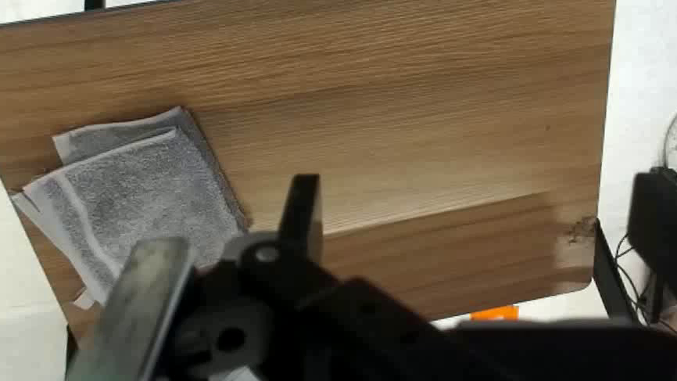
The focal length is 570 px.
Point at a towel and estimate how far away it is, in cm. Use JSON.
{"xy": [139, 193], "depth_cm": 53.9}
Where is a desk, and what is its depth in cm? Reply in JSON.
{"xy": [389, 68], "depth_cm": 55.5}
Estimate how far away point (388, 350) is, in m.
0.08
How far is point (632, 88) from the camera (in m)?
1.34
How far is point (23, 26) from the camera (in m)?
0.49
